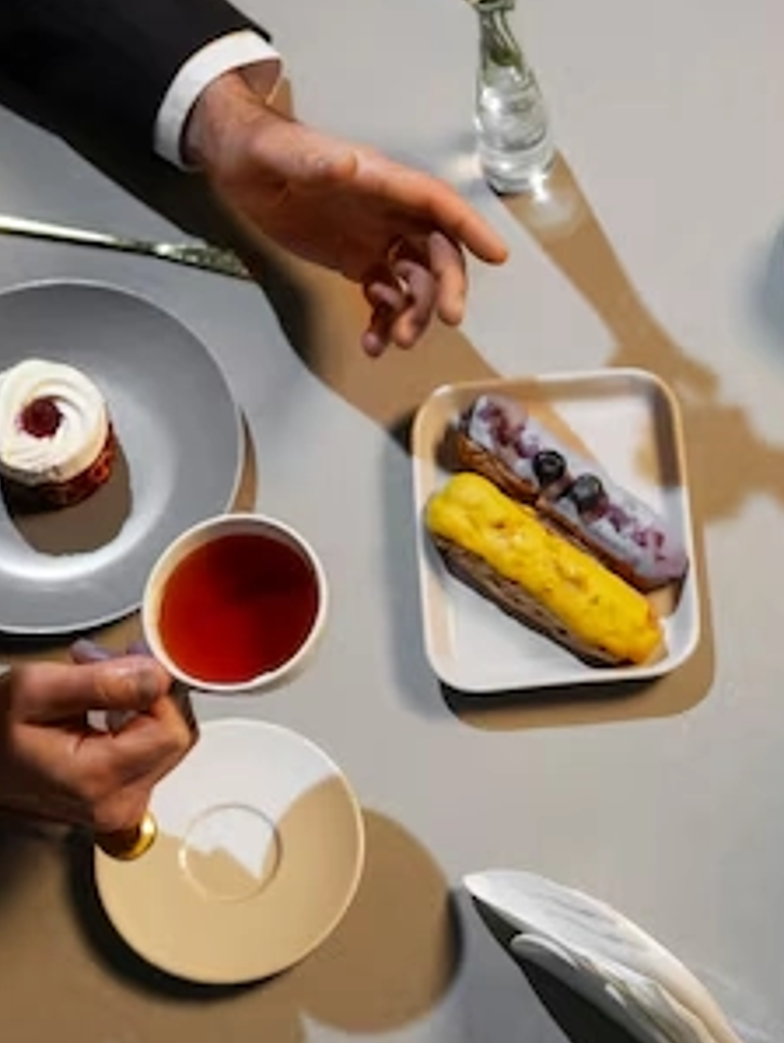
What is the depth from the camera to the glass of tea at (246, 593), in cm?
139.9
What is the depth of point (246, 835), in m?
1.38
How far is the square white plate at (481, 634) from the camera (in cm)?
147.7
